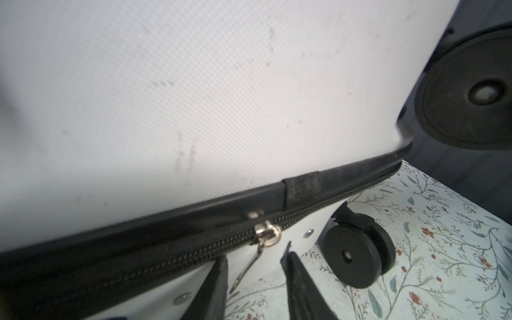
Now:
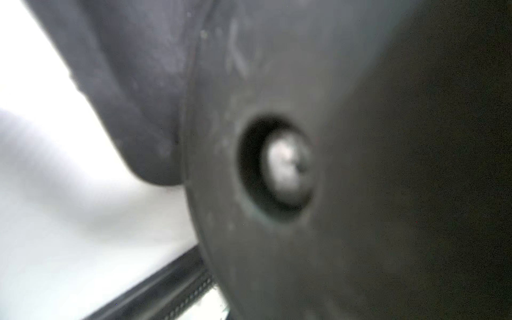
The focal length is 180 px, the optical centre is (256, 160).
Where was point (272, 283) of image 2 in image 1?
moved
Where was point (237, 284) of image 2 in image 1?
moved
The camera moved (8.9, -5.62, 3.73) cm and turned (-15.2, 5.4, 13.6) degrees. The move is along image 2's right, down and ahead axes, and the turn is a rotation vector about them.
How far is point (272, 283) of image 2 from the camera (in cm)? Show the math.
In image 1: it moved, so can't triangulate
Depth by eye ~ 6.3 cm
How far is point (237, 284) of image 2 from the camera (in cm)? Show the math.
In image 1: it moved, so can't triangulate
Depth by eye ~ 7.2 cm
